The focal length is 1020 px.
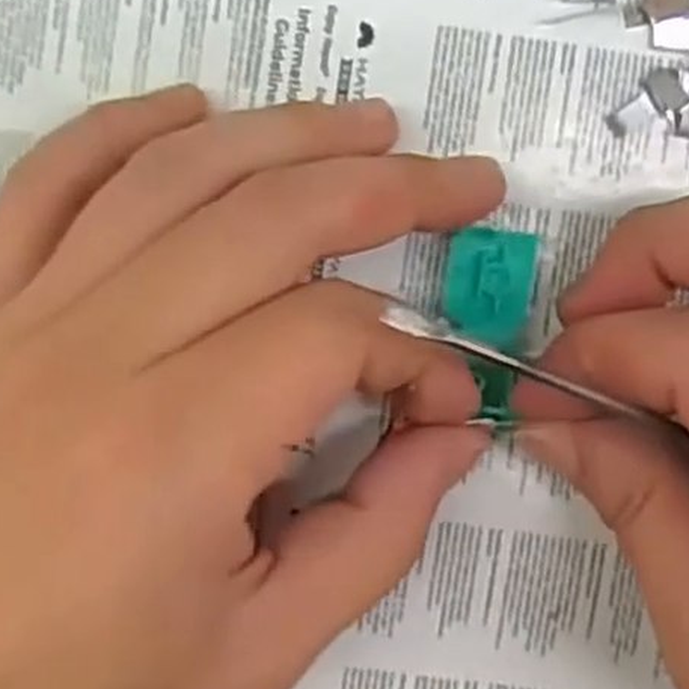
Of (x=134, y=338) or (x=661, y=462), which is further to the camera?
(x=661, y=462)

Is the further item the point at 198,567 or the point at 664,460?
the point at 664,460

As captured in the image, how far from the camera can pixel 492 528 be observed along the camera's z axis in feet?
0.744

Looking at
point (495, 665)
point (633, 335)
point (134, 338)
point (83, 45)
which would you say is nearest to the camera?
point (134, 338)

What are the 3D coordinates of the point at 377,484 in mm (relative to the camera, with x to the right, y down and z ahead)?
(6, 27, 198)

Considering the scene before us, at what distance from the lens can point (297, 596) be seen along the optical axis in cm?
18.8

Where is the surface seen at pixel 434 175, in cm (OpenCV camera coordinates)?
(1.7, -3.2, 19.4)

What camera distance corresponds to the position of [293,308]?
0.171 m

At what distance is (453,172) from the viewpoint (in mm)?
197

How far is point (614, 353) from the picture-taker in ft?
0.612

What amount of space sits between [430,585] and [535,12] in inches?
4.94

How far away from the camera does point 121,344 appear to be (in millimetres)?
159

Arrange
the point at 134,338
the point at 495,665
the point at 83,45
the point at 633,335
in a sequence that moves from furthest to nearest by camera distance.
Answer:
the point at 495,665
the point at 83,45
the point at 633,335
the point at 134,338

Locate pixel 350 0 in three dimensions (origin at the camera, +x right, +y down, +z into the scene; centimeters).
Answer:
(0.1, -7.2, 21.1)

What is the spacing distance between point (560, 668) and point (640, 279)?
0.299 feet

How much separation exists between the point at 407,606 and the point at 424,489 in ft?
0.132

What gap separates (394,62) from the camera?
213 mm

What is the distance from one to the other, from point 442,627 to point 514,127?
0.361ft

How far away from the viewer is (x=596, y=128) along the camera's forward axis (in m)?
0.217

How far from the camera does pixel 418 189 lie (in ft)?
0.629

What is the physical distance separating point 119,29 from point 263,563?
11.3cm

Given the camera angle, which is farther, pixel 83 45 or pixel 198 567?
pixel 83 45

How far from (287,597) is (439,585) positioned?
53 mm
